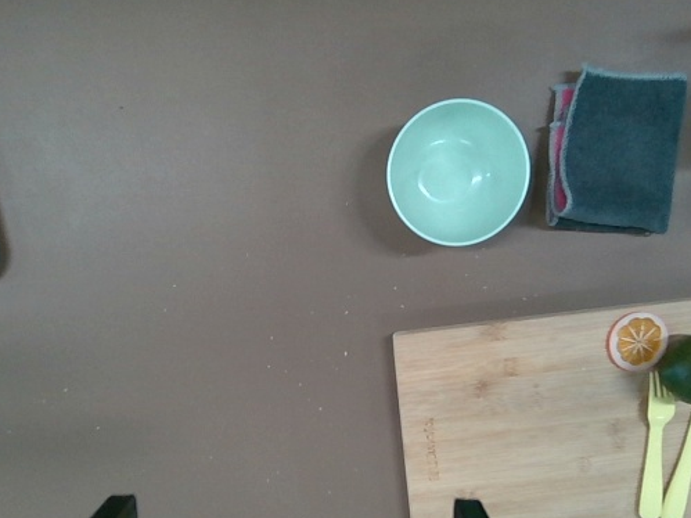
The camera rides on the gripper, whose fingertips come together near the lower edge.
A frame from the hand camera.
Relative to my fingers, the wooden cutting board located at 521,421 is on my right.
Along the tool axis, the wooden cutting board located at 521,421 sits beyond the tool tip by 35.2cm.
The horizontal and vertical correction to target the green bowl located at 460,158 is 12.5cm right and 16.3cm up.
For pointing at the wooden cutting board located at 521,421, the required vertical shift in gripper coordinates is down.
